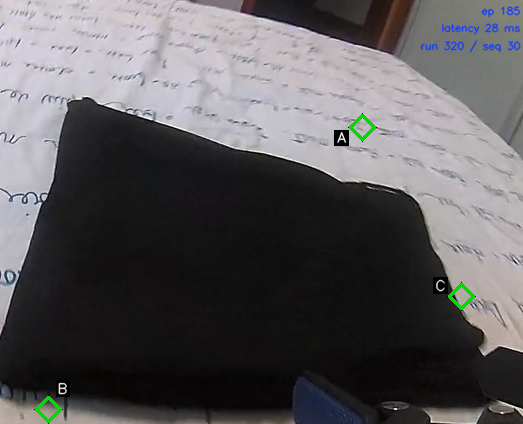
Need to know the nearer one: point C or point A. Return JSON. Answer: {"answer": "point C"}
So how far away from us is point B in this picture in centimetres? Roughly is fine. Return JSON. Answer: {"answer_cm": 17}
